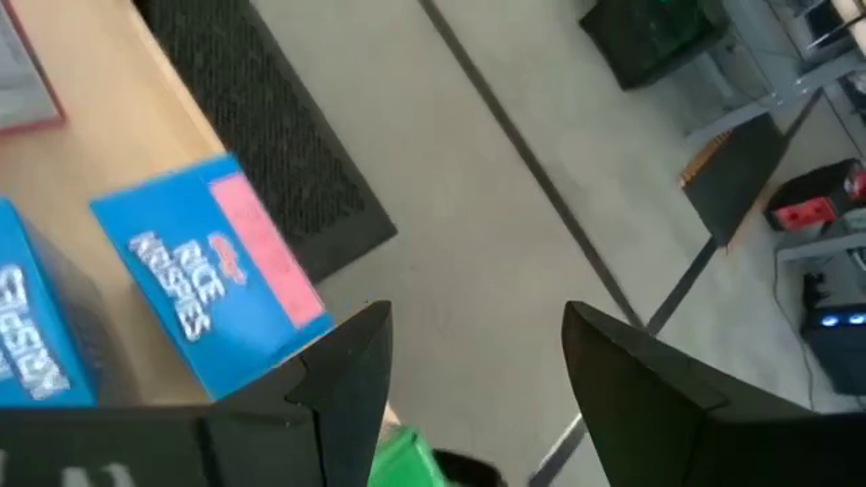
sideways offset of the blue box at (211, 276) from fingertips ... Left by 3 in
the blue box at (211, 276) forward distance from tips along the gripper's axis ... 1 in
